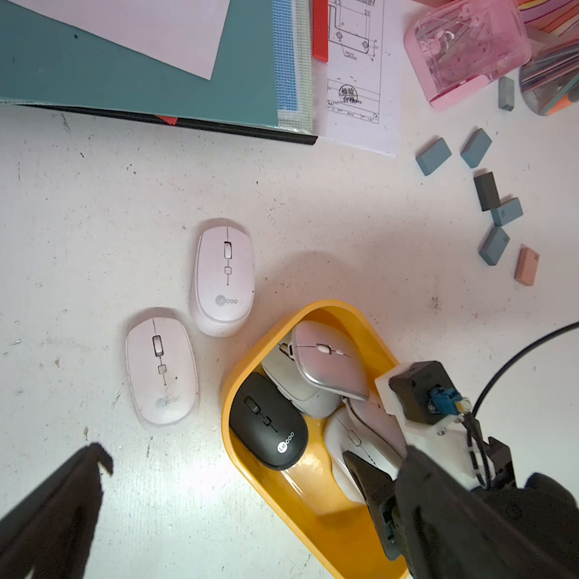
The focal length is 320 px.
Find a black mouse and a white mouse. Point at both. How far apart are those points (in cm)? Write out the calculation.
Black mouse: at (268, 423), depth ≈ 30.4 cm
White mouse: at (223, 280), depth ≈ 30.0 cm
Gap across the image ≈ 13.2 cm
Depth gap = 30.4 - 30.0 = 0.4 cm
Straight-line distance = √(gap across the image² + depth gap²) = √(13.2² + 0.4²) = 13.2 cm
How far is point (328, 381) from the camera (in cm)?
28.1
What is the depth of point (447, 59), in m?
0.41
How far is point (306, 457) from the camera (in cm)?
34.5
